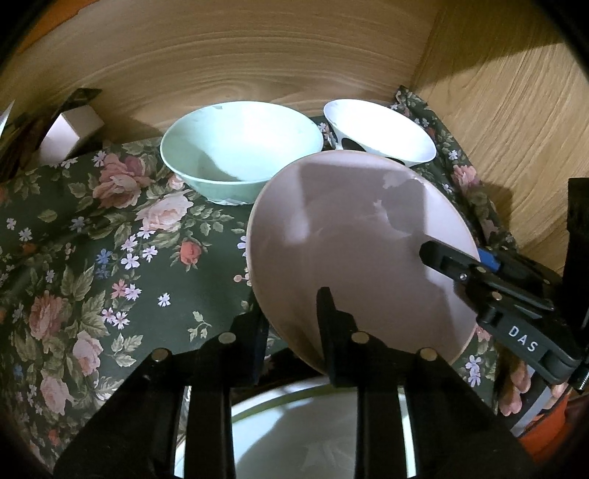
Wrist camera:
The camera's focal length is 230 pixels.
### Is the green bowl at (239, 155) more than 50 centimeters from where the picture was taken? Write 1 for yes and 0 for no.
0

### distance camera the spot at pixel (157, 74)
14.8 centimeters

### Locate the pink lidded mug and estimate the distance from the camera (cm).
Not in the image

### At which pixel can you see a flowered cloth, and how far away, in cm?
(110, 258), 13.7 centimeters

